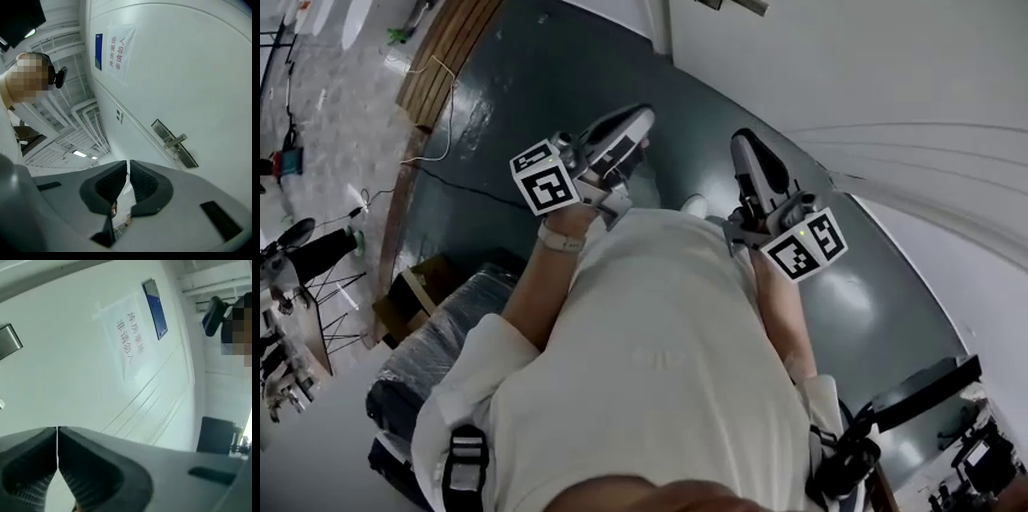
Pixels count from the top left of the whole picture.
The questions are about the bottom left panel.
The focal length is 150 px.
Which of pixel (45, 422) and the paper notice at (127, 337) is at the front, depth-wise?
Pixel (45, 422) is the nearer one.

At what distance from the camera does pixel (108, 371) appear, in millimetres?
It's roughly 623 mm from the lens.

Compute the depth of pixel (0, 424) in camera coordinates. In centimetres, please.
Roughly 33.7 cm.

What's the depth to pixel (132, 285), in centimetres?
I'd say 66.6 cm.

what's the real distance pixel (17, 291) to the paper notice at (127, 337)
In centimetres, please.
roughly 49.8 cm

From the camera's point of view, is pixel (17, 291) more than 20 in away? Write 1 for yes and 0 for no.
0

